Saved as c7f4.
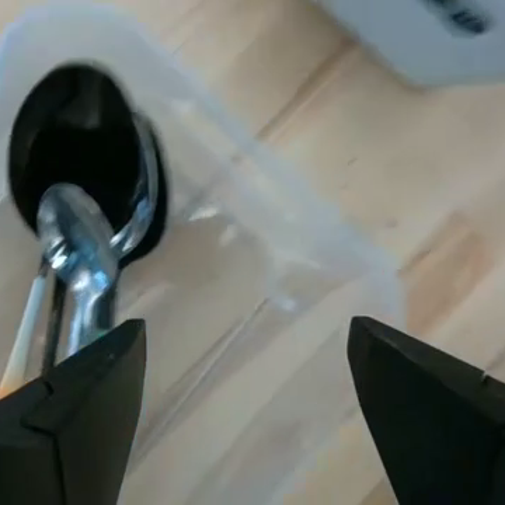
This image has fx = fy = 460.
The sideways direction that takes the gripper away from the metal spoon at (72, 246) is right.
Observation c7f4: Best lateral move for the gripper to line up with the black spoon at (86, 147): left.
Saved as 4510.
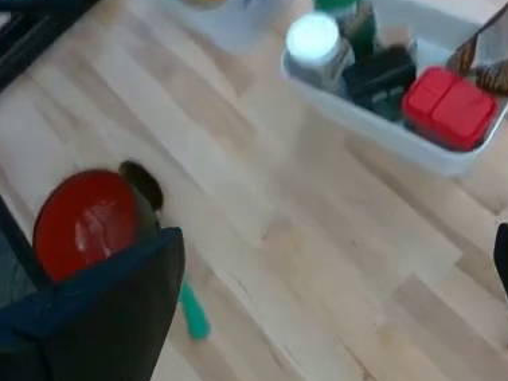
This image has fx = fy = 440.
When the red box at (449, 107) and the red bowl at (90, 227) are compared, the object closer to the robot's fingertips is the red box.
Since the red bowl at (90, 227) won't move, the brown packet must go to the left in the image to meet it.
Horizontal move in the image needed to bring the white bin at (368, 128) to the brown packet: right.
